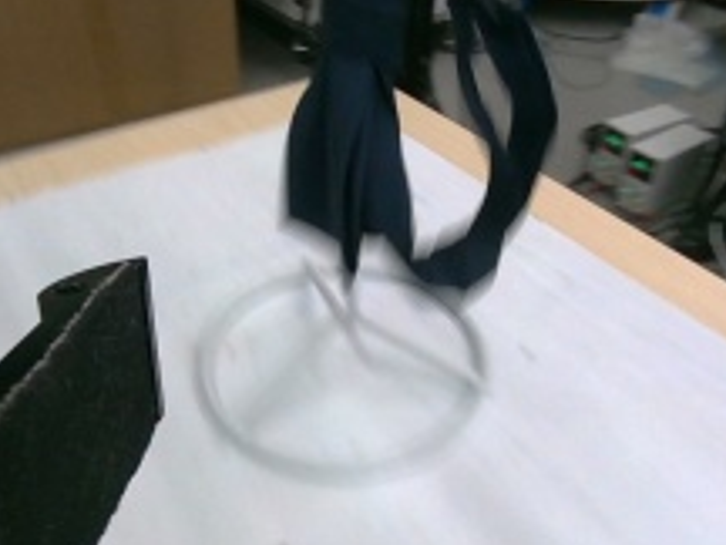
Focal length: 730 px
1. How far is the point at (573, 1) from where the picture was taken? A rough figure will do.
289 cm.
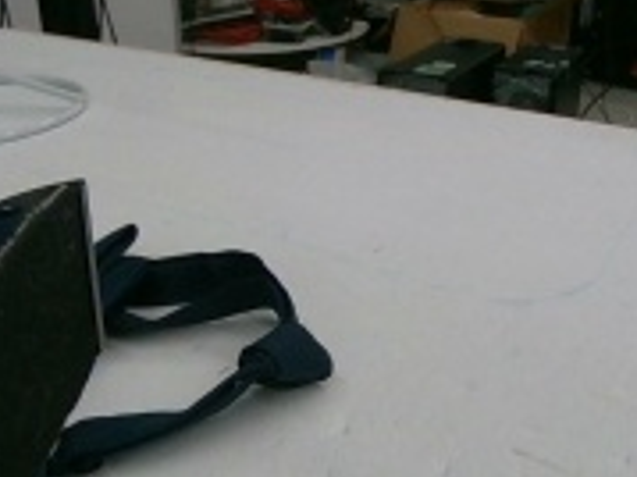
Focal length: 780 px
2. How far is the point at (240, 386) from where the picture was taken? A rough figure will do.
20 cm.
